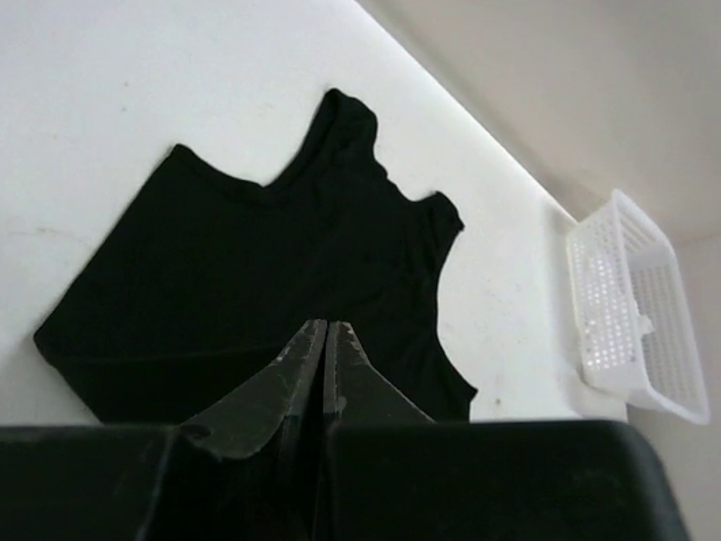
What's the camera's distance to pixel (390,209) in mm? About 610 millimetres
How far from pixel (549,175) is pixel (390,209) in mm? About 450 millimetres
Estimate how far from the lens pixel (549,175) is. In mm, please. About 935 millimetres
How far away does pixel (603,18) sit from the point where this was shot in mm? About 690 millimetres
